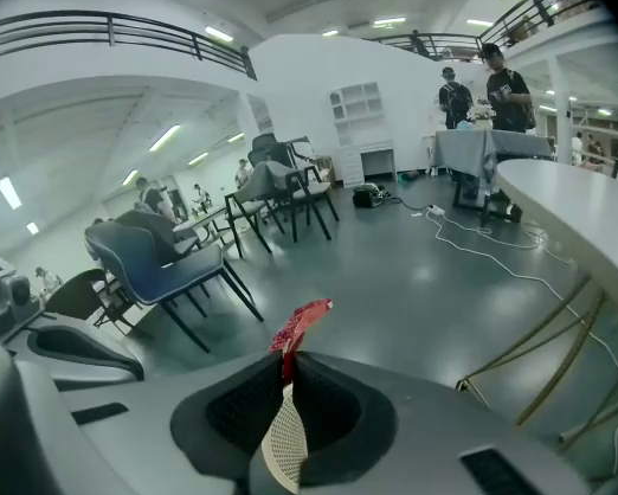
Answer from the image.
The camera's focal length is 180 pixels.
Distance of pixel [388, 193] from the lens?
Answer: About 245.4 cm from the camera.
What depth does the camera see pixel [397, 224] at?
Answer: Close to 167.9 cm.
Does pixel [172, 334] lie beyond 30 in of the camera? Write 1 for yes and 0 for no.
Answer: 1
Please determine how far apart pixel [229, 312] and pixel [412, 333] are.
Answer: 109.2 cm or so.
